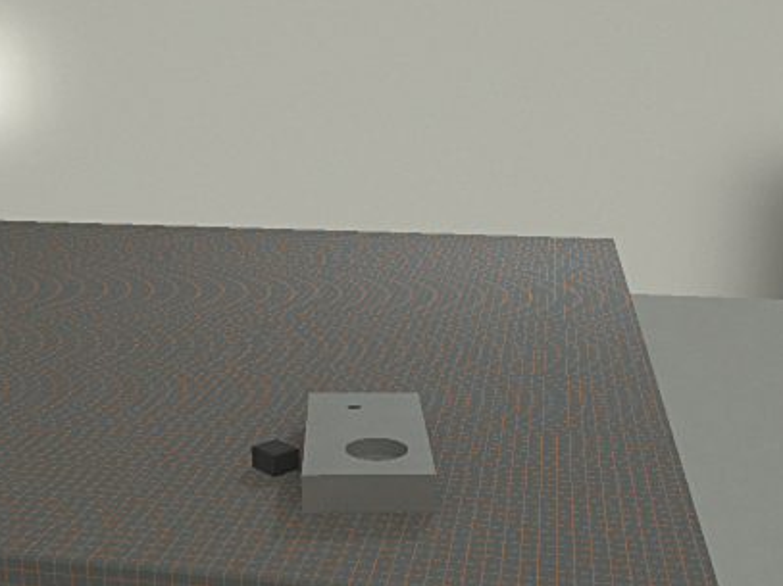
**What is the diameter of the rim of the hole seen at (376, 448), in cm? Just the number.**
4.2

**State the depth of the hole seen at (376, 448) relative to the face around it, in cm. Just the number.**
1.2

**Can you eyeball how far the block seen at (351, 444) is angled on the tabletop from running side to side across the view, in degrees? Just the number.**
87

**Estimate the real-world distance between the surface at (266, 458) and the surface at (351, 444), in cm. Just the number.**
5.9

